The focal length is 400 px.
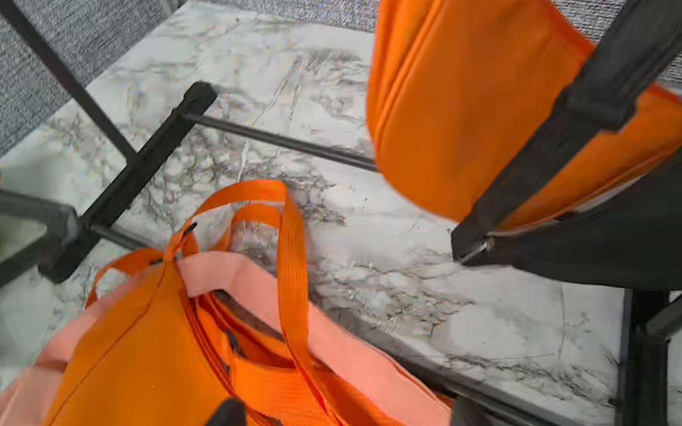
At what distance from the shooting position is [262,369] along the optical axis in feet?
1.11

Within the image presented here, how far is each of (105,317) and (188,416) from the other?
11.9 centimetres

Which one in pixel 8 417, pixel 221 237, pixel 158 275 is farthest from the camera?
pixel 221 237

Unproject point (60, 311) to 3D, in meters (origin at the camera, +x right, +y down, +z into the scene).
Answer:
(-0.310, 0.101, 0.453)

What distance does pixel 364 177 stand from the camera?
48.3 centimetres

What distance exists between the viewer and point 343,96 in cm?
57.3

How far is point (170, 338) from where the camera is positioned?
1.173 ft

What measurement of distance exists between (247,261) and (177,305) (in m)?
0.07

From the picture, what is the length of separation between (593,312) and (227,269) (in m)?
0.34

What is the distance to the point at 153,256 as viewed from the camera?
0.43 m

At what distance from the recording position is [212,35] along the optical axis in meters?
0.73

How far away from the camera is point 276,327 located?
368mm

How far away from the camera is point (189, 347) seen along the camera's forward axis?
360 mm

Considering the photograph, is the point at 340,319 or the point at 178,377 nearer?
the point at 178,377

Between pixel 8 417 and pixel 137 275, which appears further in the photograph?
pixel 137 275

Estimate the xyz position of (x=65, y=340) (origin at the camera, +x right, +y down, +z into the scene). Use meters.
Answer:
(-0.238, 0.102, 0.354)

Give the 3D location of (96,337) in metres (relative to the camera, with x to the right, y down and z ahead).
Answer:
(-0.209, 0.099, 0.350)

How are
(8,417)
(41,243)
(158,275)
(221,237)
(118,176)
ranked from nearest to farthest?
(41,243) < (8,417) < (158,275) < (221,237) < (118,176)

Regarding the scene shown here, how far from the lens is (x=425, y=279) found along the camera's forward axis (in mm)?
396

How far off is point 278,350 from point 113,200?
11.93 inches

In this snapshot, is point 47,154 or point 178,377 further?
point 47,154

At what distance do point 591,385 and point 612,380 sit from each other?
0.055ft

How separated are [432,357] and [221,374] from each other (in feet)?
0.60
